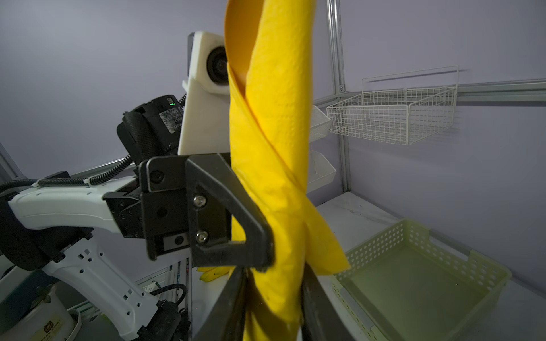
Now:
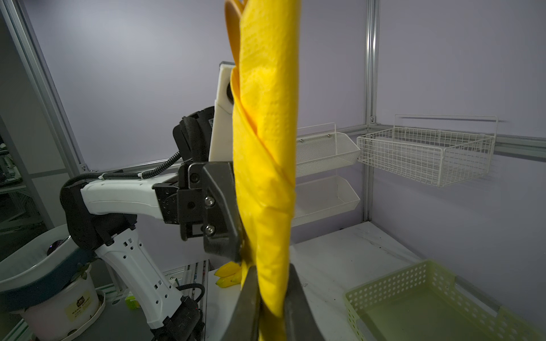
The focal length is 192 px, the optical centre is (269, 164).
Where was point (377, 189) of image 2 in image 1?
[353, 159]
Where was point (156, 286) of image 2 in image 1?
[126, 297]
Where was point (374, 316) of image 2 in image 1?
[358, 282]
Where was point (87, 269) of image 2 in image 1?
[50, 291]
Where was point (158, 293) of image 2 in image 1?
[129, 303]
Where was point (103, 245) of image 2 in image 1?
[51, 262]
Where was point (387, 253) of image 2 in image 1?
[367, 219]
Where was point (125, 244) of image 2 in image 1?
[81, 256]
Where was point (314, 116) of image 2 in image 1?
hidden
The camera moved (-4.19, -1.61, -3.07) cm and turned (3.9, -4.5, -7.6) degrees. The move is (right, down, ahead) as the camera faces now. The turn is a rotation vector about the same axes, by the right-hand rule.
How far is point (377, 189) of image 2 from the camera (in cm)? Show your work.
Match in image 1: (353, 159)
Lens distortion: small
Corrected for the turn = (353, 159) rotated by (-3.9, 4.5, 7.6) degrees = (371, 185)
Disparity in x = 371 - 377 = -6 px, too small to triangulate
Estimated depth ≈ 82.8 cm
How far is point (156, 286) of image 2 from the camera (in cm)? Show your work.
Match in image 1: (126, 297)
Lens distortion: small, but non-square pixels can throw off triangulation
Estimated depth ≈ 40.9 cm
